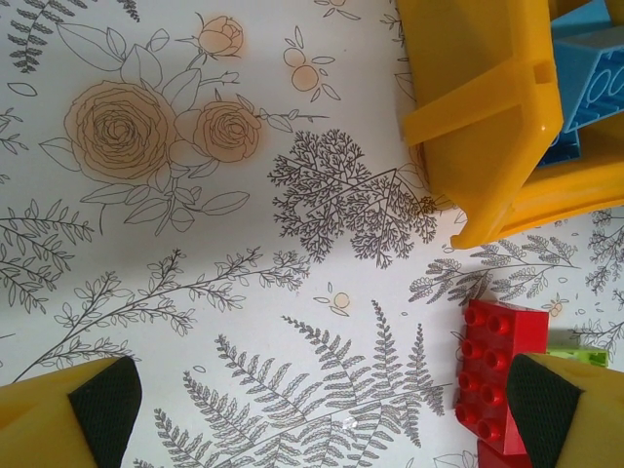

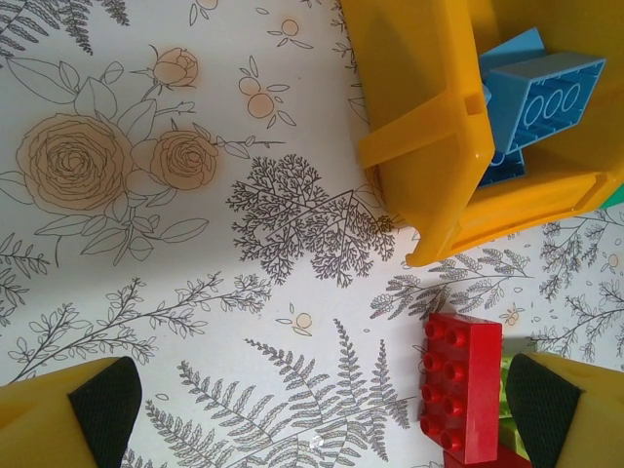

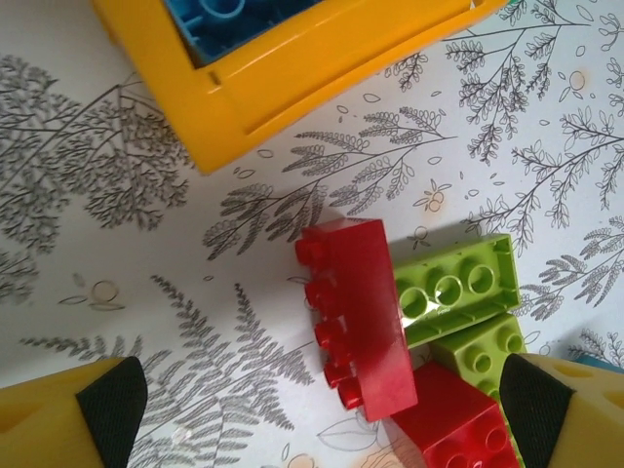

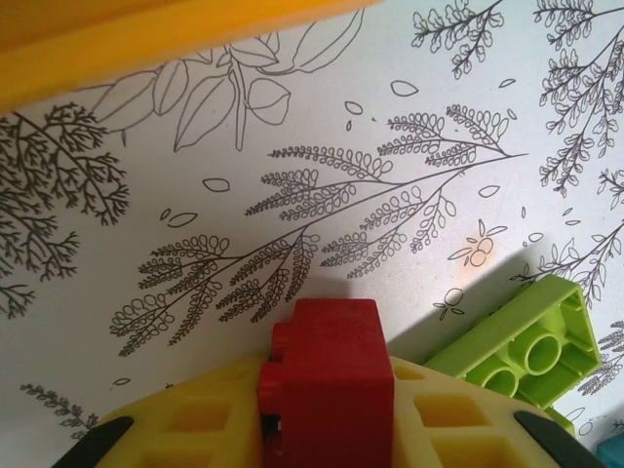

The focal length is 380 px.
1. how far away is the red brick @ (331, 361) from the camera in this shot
0.068 metres
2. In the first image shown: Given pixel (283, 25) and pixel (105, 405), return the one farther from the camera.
Pixel (283, 25)
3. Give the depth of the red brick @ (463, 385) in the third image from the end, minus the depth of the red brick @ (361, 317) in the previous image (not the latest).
0.056 metres
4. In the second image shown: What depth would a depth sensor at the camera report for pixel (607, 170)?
0.183 metres
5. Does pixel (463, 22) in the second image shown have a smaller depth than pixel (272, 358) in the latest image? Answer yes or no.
No
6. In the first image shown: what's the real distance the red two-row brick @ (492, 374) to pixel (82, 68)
0.217 metres
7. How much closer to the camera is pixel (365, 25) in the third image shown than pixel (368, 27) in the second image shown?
0.062 metres
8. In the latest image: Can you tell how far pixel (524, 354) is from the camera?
0.103 metres
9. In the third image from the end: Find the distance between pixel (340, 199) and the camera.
0.188 metres
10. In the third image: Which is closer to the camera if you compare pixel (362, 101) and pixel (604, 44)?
Pixel (362, 101)
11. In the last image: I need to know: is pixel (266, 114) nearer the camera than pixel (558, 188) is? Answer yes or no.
Yes
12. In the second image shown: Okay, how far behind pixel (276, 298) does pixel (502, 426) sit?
0.027 metres
